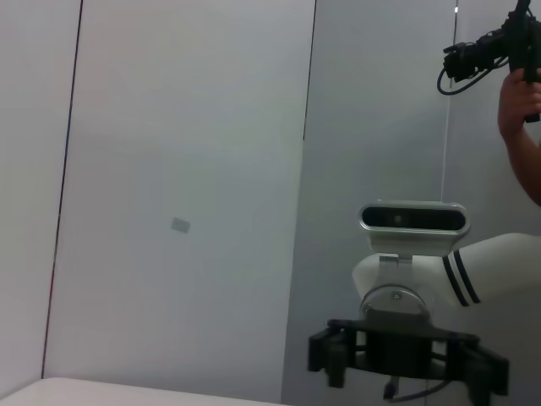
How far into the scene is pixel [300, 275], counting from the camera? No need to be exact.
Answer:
Approx. 1.44 metres.
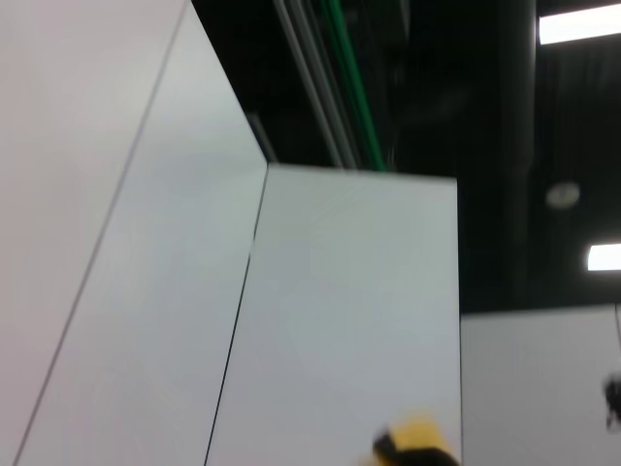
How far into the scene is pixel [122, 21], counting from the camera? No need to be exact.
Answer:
Approx. 0.75 metres.
